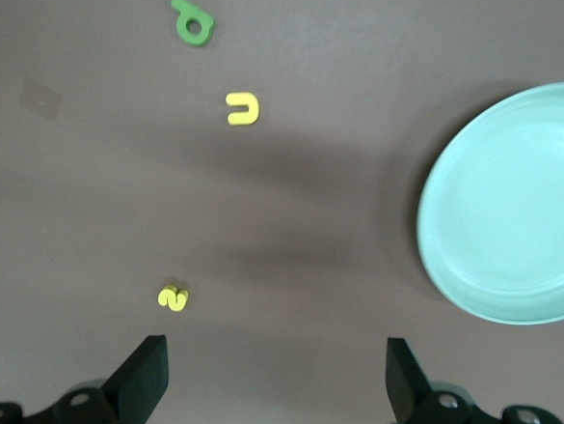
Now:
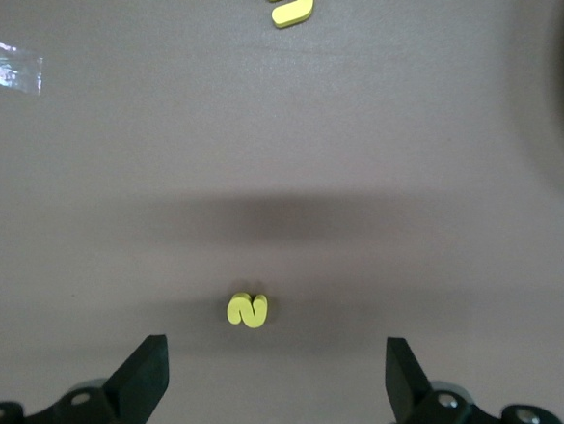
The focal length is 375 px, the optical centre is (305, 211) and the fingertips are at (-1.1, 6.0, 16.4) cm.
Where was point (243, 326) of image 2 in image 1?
[168, 308]
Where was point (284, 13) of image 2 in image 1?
[237, 118]
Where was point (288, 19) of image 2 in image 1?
[239, 123]
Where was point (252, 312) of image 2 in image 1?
[175, 300]
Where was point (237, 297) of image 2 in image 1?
[167, 289]
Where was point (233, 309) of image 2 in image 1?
[163, 296]
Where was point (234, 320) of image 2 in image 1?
[162, 303]
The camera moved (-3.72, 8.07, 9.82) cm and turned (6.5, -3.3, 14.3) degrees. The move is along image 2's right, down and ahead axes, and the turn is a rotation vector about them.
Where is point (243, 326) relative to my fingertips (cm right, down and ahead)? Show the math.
In image 1: (168, 308)
Lens distortion: small
Corrected for the turn = (168, 308) rotated by (-6.5, 3.3, -14.3) degrees = (221, 382)
Shift in y = 382 - 326 = 56 px
Pixels from centre = 382 - 211 = 171 px
Depth = (focal length * move down - pixels from centre * move ahead) / shift = (375 * 8.07 - 171 * 9.82) / 56 = (3026.25 - 1679.22) / 56 = 1347.03 / 56 = 24.1 cm
Right of the camera = (x - centre x) * depth / focal length = (243 - 305) * 24.1 / 375 = -4.0 cm
Down from the camera = (y - centre y) * depth / focal length = (326 - 211) * 24.1 / 375 = 7.4 cm
Offset = (right, down, depth) - fingertips = (-4.0, 7.4, 24.1) - (-1.1, 6.0, 16.4) = (-2.9, 1.4, 7.7) cm
Between the fingers? no
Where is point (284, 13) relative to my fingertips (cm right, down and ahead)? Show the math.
In image 1: (237, 118)
Lens distortion: small
Corrected for the turn = (237, 118) rotated by (-6.5, 3.3, -14.3) degrees = (245, 179)
Shift in y = 179 - 13 = 166 px
Pixels from centre = 179 - 211 = -32 px
Depth = (focal length * move down - pixels from centre * move ahead) / shift = (375 * 8.07 - (-32) * 9.82) / 166 = (3026.25 - (-314.24)) / 166 = 3340.49 / 166 = 20.1 cm
Right of the camera = (x - centre x) * depth / focal length = (284 - 305) * 20.1 / 375 = -1.1 cm
Down from the camera = (y - centre y) * depth / focal length = (13 - 211) * 20.1 / 375 = -10.6 cm
Offset = (right, down, depth) - fingertips = (-1.1, -10.6, 20.1) - (-1.1, 6.0, 16.4) = (0.0, -16.6, 3.7) cm
Between the fingers? no
